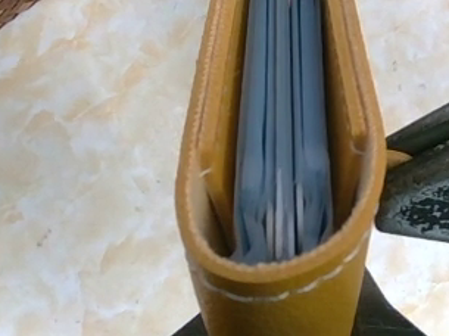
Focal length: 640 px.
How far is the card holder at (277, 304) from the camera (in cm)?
6.1
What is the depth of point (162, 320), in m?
0.31
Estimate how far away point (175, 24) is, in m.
0.33
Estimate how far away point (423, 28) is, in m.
0.41
